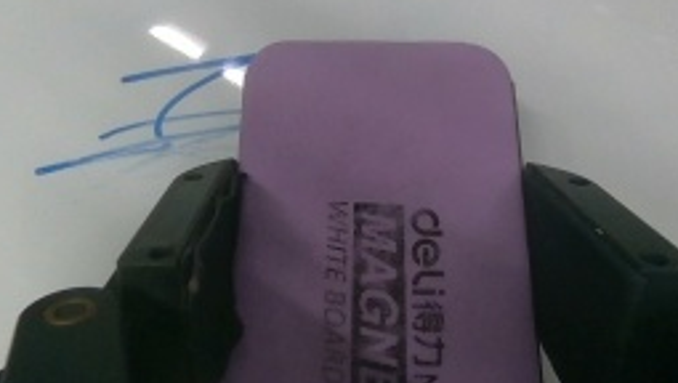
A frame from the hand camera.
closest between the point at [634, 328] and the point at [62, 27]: The point at [634, 328].
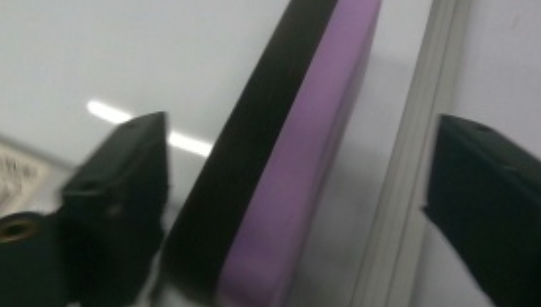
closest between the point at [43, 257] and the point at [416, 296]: The point at [43, 257].
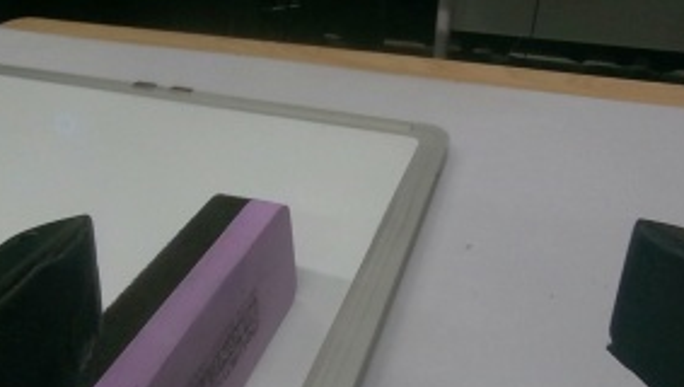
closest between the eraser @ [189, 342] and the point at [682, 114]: The eraser @ [189, 342].
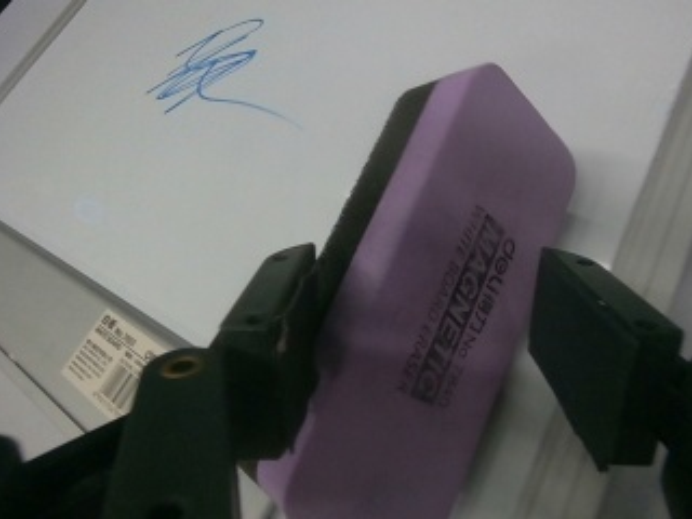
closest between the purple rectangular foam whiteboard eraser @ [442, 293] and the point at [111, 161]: The purple rectangular foam whiteboard eraser @ [442, 293].
